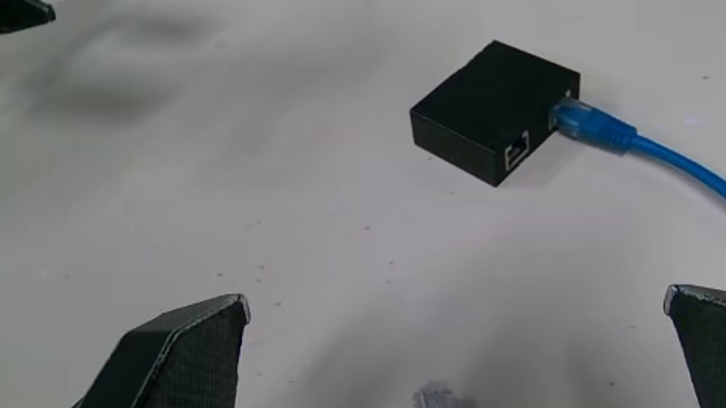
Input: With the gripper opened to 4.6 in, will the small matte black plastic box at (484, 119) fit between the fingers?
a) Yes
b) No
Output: a
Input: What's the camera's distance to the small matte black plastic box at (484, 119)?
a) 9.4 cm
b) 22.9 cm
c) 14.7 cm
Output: b
